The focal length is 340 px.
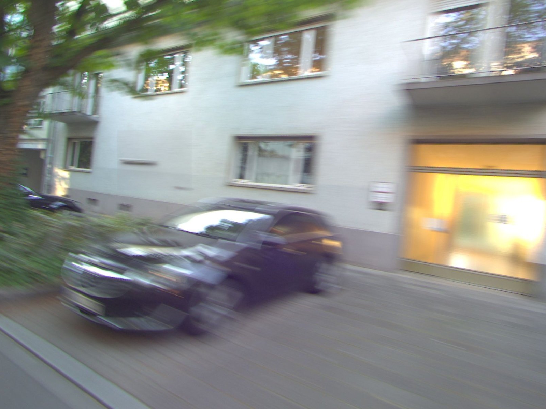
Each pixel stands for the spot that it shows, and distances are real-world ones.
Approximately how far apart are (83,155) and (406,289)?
17794 millimetres

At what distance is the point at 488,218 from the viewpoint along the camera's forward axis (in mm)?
7120

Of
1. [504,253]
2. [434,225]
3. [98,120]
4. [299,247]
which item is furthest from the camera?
[98,120]

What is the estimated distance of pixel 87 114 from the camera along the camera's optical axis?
1479 cm

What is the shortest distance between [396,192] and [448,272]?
2125mm

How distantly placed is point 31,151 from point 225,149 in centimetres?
1748

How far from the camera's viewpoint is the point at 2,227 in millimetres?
4931

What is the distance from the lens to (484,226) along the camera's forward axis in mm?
7126

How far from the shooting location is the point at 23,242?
4.73m

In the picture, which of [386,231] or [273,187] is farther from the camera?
[273,187]

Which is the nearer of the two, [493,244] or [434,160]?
[493,244]

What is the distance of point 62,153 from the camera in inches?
667

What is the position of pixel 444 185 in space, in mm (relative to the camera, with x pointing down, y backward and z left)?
(-426, -7579, -3969)

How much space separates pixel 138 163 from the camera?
15749 millimetres

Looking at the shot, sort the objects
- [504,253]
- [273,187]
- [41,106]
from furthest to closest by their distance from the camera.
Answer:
1. [273,187]
2. [504,253]
3. [41,106]

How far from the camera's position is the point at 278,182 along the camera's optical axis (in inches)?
415

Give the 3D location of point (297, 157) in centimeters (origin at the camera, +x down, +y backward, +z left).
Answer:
(-130, -969, -73)

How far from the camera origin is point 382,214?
8041 millimetres

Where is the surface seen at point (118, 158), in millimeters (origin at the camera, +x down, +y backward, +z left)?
(-1806, -14328, 6371)

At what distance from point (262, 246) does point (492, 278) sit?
18.3 feet

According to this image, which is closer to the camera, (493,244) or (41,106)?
(41,106)

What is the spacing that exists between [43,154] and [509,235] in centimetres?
2050

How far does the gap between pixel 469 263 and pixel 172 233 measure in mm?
6438
